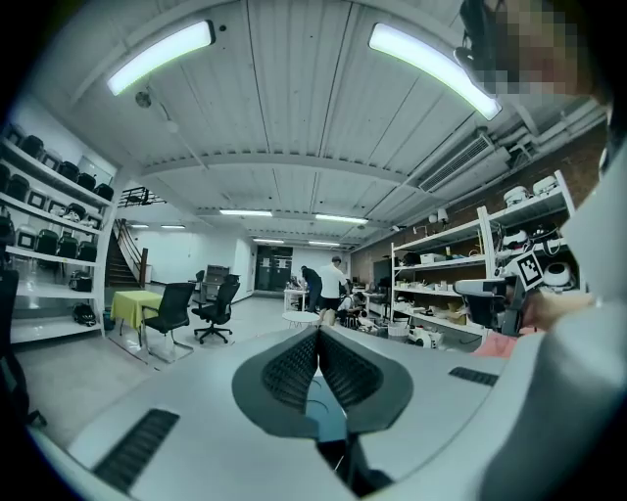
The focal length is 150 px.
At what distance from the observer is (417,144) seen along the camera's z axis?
1491 millimetres

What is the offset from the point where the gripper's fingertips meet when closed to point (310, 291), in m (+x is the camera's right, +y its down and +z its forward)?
(-0.167, 1.032, 3.963)

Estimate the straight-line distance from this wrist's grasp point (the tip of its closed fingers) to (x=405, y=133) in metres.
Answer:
2.300

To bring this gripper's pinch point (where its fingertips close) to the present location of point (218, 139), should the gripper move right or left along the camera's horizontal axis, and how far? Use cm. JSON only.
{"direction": "left", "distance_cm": 139.0}

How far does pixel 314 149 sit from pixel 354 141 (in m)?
0.563

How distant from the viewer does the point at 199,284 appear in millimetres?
4323

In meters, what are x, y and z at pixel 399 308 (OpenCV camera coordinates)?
(1.660, 1.120, 2.615)

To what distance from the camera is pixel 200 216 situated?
12.429 feet

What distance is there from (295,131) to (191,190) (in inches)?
115.00

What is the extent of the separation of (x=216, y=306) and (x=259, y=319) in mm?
1851

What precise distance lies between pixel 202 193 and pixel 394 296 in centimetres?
502.9

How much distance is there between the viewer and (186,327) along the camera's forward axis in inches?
83.61

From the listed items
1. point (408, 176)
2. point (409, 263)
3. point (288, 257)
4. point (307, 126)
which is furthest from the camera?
point (288, 257)

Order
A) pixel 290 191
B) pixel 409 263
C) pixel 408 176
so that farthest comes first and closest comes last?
pixel 290 191
pixel 409 263
pixel 408 176

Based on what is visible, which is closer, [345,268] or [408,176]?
[408,176]

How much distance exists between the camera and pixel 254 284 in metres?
5.760

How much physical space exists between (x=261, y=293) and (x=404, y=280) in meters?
5.416

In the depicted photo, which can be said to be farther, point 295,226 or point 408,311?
point 295,226

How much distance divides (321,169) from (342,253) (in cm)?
459.5

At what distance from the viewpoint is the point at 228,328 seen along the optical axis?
269.1 centimetres

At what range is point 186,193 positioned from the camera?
284.2 cm

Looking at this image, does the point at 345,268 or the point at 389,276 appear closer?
the point at 389,276

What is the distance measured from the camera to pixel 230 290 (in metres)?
2.154

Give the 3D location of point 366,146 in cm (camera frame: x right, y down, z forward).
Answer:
(71.0, -148.2, 173.3)

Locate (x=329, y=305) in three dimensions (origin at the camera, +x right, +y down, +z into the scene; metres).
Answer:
(0.299, 1.145, 3.063)

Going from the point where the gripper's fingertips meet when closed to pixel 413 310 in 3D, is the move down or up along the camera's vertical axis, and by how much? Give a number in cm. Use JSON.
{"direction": "down", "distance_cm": 99.3}

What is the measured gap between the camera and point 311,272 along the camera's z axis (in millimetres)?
4179
